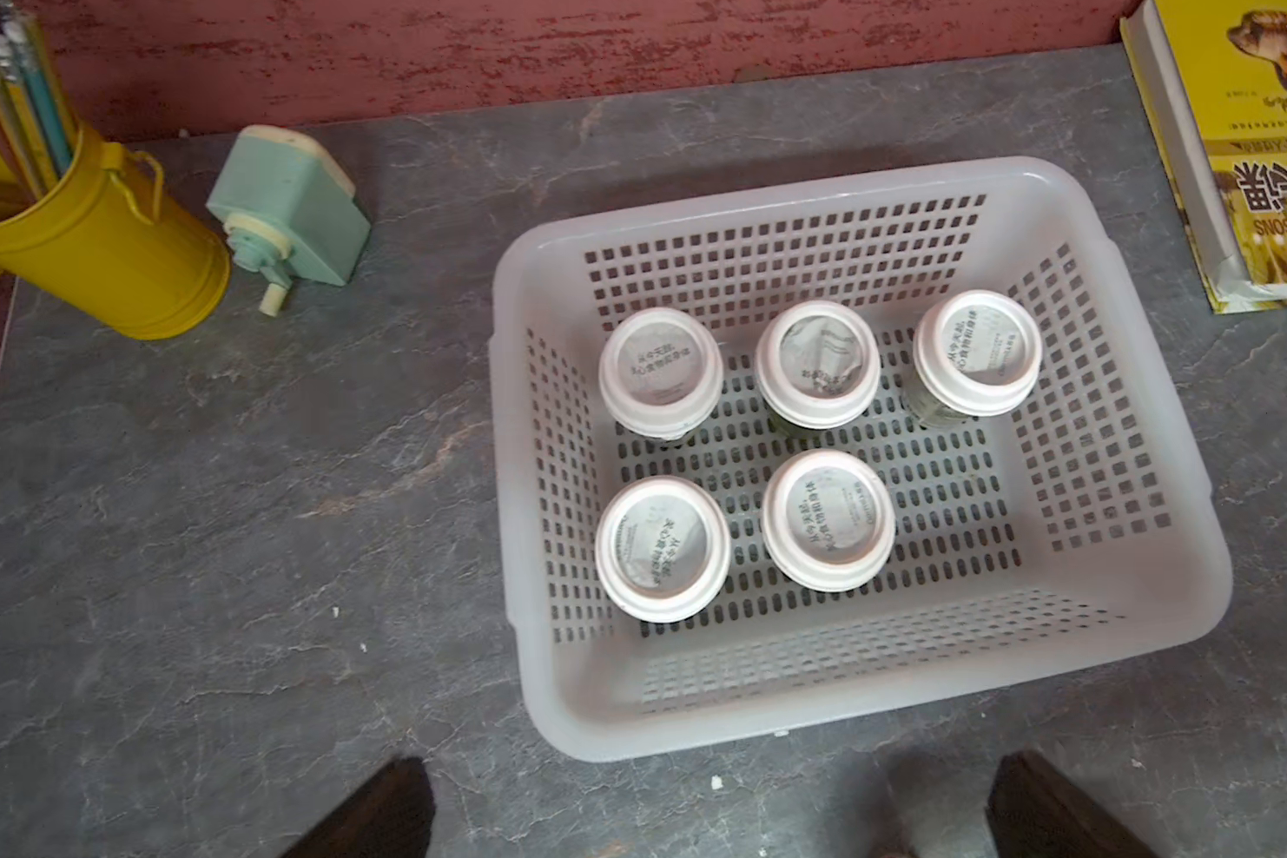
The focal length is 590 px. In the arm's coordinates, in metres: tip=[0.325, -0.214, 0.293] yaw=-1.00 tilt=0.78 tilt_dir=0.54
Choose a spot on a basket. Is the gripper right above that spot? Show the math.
Basket: at (1057, 566)
Going straight down, the gripper lands at: (702, 697)
Offset right in the image: about 0.226 m
Offset up in the image: about 0.067 m
Image right, in the arm's axes = (cos(yaw), sin(yaw)) = (cos(-1.00), sin(-1.00)) = (0.540, -0.841)
Image up, in the arm's axes = (-sin(yaw), cos(yaw)) = (0.841, 0.540)
Move = offset right * image right + offset up * image up = 0.226 * (0.540, -0.841) + 0.067 * (0.841, 0.540) = (0.178, -0.154) m
New position = tip + move = (0.325, -0.214) + (0.178, -0.154) = (0.503, -0.368) m
Length of the move = sqrt(0.178^2 + (-0.154)^2) = 0.235 m
Lined up (within 0.02 m)? 0.235 >= 0.02, so no
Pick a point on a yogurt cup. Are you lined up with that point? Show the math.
Yogurt cup: at (831, 523)
Going straight down, the gripper lands at: (702, 697)
Offset right in the image: about 0.070 m
Offset up in the image: about 0.082 m
Image right, in the arm's axes = (cos(yaw), sin(yaw)) = (cos(-1.00), sin(-1.00)) = (0.540, -0.841)
Image up, in the arm's axes = (-sin(yaw), cos(yaw)) = (0.841, 0.540)
Move = offset right * image right + offset up * image up = 0.070 * (0.540, -0.841) + 0.082 * (0.841, 0.540) = (0.107, -0.015) m
New position = tip + move = (0.325, -0.214) + (0.107, -0.015) = (0.432, -0.229) m
Length of the move = sqrt(0.107^2 + (-0.015)^2) = 0.108 m
Lined up (within 0.02 m)? 0.108 >= 0.02, so no
